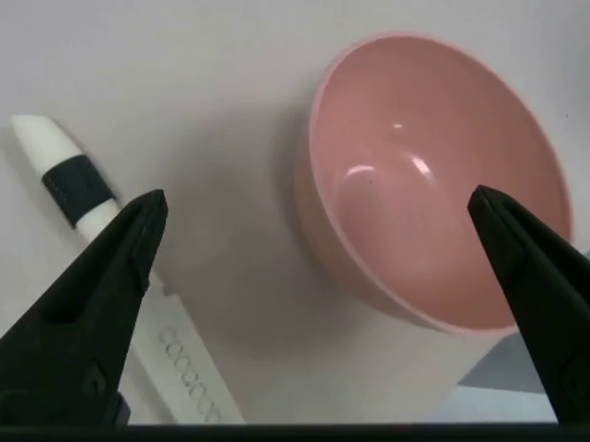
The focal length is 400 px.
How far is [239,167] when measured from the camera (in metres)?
0.237

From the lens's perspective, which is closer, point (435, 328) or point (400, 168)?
point (435, 328)

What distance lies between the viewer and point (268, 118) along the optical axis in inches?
10.08

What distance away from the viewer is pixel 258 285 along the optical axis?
219 mm

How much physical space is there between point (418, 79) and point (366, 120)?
1.47 inches

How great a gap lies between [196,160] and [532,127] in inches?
7.38

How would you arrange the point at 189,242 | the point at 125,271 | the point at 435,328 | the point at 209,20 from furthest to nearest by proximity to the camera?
the point at 209,20
the point at 189,242
the point at 435,328
the point at 125,271

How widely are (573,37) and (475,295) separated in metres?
0.390

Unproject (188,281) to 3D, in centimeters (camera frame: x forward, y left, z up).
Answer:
(20.6, 5.5, -3.2)

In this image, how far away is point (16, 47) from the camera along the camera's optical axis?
0.213 meters

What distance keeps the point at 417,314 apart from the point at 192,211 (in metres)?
0.127

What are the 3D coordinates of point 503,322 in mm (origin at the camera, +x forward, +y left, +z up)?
(178, -93, -45)

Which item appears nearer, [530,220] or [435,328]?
[530,220]

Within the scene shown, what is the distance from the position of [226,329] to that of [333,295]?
6.6 centimetres

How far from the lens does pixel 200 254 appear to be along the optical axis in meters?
0.213

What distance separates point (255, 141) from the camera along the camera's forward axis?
0.809 ft

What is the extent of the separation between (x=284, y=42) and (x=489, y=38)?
0.218 m

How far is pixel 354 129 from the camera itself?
0.245m

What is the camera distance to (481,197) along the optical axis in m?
0.124

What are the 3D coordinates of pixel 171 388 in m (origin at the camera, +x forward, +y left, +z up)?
(0.182, 0.057, -0.077)

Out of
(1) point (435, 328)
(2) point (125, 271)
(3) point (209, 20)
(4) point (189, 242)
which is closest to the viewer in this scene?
(2) point (125, 271)

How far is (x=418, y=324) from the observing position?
0.170 metres
